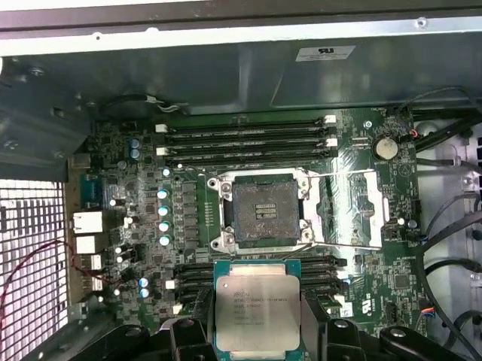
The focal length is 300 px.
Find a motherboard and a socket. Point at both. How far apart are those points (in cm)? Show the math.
Motherboard: pixel (114, 150), depth ≈ 27.3 cm
Socket: pixel (263, 211), depth ≈ 27.0 cm
Offset in the image plane ≈ 14.8 cm
Depth offset = 27.3 − 27.0 = 0.3 cm
Distance = √(offset in the image plane² + depth offset²) = √(14.8² + 0.3²) = 14.8 cm
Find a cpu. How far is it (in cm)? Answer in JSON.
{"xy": [257, 304], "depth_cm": 15.1}
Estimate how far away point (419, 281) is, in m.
0.273
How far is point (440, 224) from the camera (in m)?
0.287
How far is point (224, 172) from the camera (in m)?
0.272
